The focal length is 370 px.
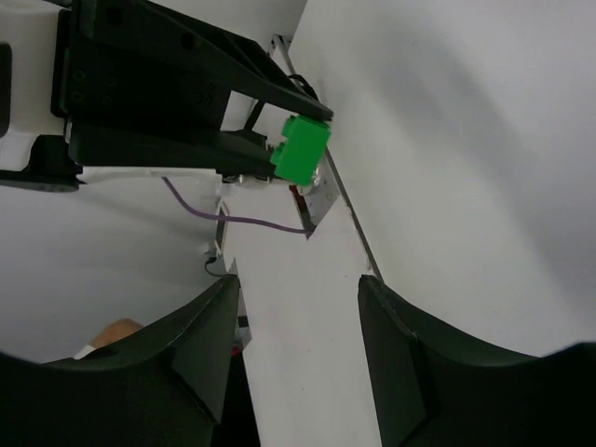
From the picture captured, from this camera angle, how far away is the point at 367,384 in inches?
19.70

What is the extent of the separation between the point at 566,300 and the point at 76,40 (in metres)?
0.361

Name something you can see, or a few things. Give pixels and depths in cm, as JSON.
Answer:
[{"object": "green lego", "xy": [301, 148], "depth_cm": 18.8}]

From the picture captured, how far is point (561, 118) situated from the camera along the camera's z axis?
28.7cm

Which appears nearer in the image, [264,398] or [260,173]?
[260,173]

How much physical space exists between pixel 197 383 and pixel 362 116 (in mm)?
480

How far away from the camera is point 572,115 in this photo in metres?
0.280

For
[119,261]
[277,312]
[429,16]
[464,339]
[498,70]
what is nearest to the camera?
[464,339]

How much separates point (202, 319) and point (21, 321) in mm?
1720

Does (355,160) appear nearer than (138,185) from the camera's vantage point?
Yes

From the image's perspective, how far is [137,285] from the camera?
55.78 inches

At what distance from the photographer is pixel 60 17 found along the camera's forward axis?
0.541ft

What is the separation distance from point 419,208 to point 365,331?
12.42 inches

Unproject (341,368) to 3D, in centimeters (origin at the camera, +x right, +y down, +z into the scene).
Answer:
(5.6, 21.4, 55.7)

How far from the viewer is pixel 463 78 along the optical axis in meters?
0.367

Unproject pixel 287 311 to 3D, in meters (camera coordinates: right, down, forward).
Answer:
(-0.035, 0.165, 0.725)

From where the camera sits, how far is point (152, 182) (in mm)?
1050

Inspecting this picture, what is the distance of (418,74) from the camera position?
1.376 ft
